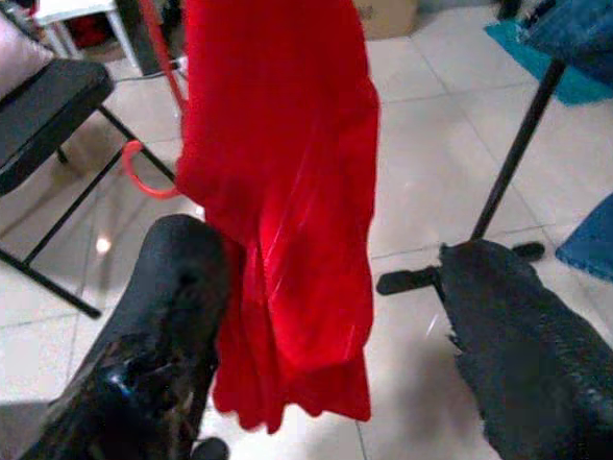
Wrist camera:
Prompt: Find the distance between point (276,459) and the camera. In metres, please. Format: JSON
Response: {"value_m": 0.735}

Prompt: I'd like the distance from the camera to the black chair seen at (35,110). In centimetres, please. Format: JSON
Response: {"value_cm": 79.8}

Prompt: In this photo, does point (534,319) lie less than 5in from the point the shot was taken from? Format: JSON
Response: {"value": true}

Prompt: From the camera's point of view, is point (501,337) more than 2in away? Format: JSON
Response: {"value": true}

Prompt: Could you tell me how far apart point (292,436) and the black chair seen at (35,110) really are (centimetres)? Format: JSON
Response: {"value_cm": 78.3}

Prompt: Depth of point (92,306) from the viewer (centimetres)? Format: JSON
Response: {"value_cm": 94.3}

